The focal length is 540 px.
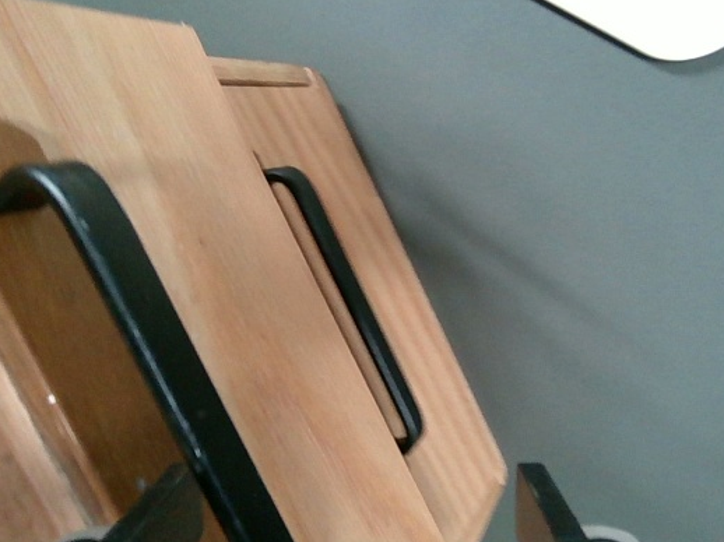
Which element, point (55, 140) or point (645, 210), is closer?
point (55, 140)

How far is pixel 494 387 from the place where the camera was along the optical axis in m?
0.401

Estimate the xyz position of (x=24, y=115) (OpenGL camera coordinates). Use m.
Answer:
(-0.100, 0.046, -0.164)

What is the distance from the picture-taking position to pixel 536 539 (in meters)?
0.115

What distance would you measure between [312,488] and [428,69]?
0.904 ft

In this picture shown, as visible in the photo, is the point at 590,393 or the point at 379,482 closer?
the point at 379,482

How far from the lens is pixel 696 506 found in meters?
0.348

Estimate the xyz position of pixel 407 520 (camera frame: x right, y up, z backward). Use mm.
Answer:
(20, -109, -229)

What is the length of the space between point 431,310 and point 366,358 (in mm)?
133

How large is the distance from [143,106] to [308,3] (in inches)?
9.30

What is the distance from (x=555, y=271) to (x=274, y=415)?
0.753ft

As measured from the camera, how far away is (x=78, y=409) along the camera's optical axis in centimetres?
14.8

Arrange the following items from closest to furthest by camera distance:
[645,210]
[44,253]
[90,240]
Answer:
[90,240] < [44,253] < [645,210]

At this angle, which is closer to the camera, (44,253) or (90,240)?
(90,240)

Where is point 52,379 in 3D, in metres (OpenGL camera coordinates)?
(-0.083, -0.029, -0.146)

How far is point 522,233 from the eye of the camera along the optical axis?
358mm

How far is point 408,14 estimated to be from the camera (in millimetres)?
356

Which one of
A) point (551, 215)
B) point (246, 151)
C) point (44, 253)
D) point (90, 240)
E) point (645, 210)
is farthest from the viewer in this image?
point (551, 215)

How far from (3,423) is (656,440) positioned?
0.367 metres

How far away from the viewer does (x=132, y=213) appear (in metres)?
0.183

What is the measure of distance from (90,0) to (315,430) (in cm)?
47.3

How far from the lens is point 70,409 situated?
0.481ft

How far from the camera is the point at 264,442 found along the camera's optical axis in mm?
191
